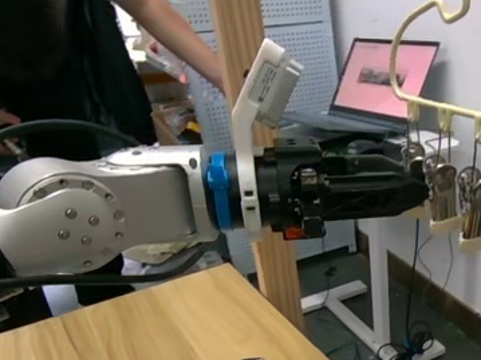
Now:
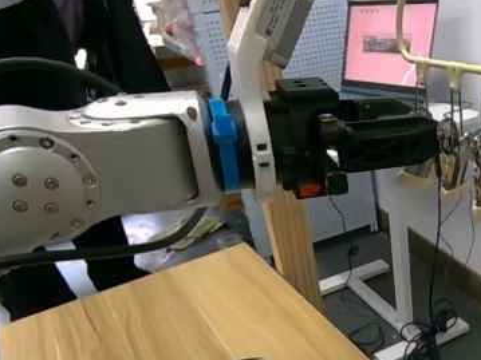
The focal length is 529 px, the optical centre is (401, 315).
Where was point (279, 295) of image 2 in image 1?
[262, 316]
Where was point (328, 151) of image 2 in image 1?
moved
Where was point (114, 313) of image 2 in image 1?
[95, 331]
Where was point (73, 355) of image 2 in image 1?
out of view
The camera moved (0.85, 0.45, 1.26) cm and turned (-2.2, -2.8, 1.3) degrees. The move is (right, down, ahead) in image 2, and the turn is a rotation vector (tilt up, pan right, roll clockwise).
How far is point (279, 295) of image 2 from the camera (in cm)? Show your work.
In image 1: (262, 316)
Lens distortion: small
Without the rotation = (262, 316) rotated by (2.2, 2.8, -1.3) degrees = (289, 299)
Shift in x = 289 − 279 = 10 px
Pixels from centre = 289 − 401 = -112 px
Depth = (focal length × move right − pixels from centre × move ahead) ÷ shift = (529 × 0.85 − (-112) × 1.26) ÷ 10 = (449.65 − (-141.12)) ÷ 10 = 590.77 ÷ 10 = 59.1 cm
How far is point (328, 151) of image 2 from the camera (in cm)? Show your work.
In image 1: it moved, so can't triangulate
Depth ≈ 30.1 cm
